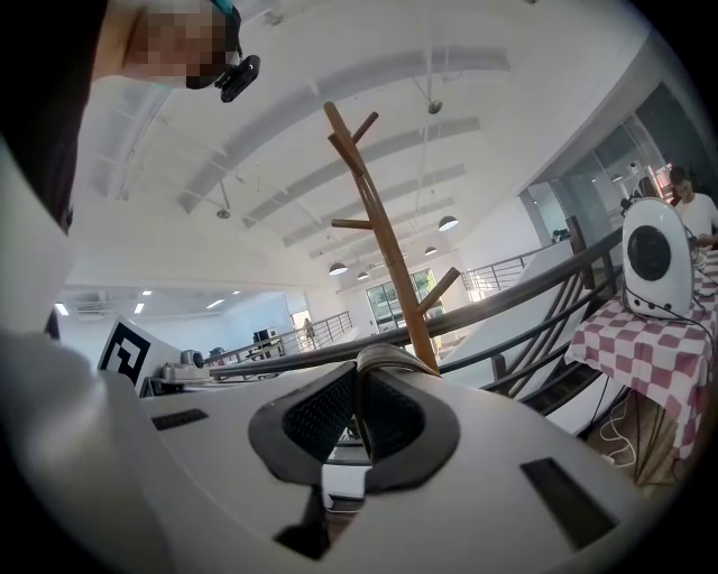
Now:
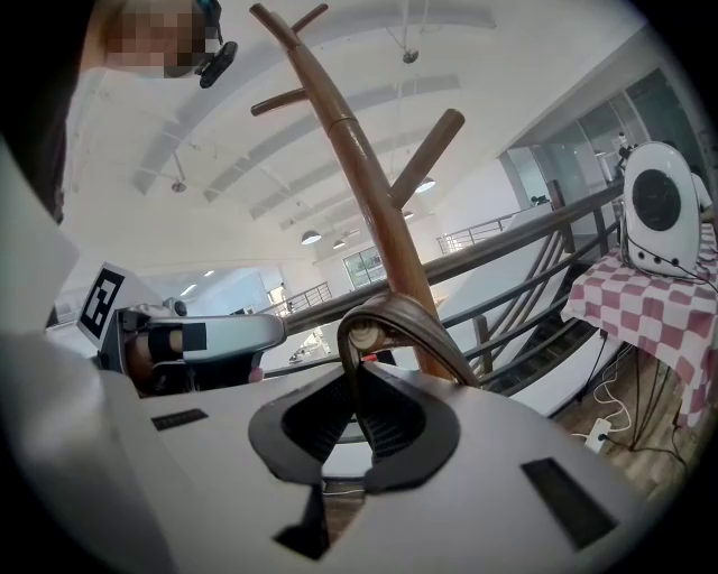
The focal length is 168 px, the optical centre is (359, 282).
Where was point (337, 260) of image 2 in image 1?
[360, 291]
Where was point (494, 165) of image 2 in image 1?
[514, 203]
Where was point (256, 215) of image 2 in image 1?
[288, 244]
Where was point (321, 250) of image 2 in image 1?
[345, 280]
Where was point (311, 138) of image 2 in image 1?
[345, 179]
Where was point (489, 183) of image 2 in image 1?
[510, 220]
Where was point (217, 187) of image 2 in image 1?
[255, 216]
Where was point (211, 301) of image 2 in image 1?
[235, 317]
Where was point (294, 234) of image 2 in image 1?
[321, 264]
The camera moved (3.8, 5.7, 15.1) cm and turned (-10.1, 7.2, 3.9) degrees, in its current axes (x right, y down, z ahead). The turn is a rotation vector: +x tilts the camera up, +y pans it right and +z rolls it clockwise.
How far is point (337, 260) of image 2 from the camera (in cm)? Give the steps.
Match in image 1: (360, 291)
Lens distortion: small
Without the rotation = (360, 291) rotated by (10.1, -7.2, -3.9) degrees = (338, 262)
Shift in y = 262 − 260 = 2 px, too small to triangulate
Depth ≈ 566.0 cm
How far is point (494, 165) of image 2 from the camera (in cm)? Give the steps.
Match in image 1: (514, 203)
Lens distortion: too large to triangulate
Depth ≈ 249.5 cm
